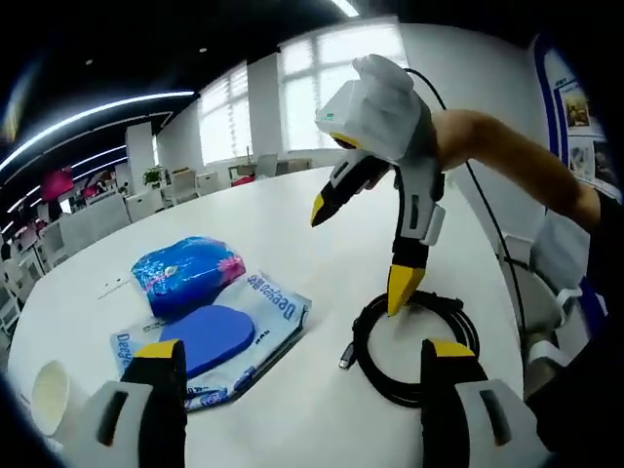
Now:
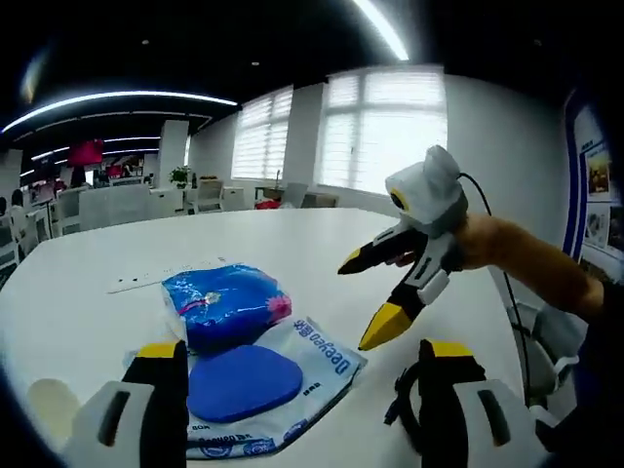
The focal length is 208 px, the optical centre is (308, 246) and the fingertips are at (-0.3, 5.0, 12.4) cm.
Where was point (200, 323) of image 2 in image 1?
[159, 293]
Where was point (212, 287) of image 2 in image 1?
[170, 262]
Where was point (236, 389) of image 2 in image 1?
[194, 346]
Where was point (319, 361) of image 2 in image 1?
[268, 309]
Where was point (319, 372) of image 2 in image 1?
[268, 320]
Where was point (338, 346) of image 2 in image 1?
[285, 292]
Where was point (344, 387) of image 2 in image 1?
[294, 331]
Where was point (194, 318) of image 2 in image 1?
[154, 290]
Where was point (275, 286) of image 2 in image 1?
[224, 248]
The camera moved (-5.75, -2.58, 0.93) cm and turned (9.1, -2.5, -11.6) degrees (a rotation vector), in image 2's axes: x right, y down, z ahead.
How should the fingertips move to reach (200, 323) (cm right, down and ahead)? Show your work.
In image 1: (159, 293)
Lens distortion: too large to triangulate
Depth by eye ~ 15.9 cm
Right of the camera ~ -9.7 cm
Down from the camera ~ 6.9 cm
From the fingertips = (right, down, depth) - fingertips = (-9.7, 6.9, 15.9) - (-0.3, 5.0, 12.4) = (-9.4, 1.9, 3.5) cm
Between the fingers? no
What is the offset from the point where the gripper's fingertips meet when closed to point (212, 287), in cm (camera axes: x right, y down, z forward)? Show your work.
In image 1: (170, 262)
Lens distortion: too large to triangulate
Depth by eye ~ 20.7 cm
Right of the camera ~ -10.5 cm
Down from the camera ~ 4.5 cm
From the fingertips = (right, down, depth) - fingertips = (-10.5, 4.5, 20.7) - (-0.3, 5.0, 12.4) = (-10.2, -0.5, 8.3) cm
Between the fingers? no
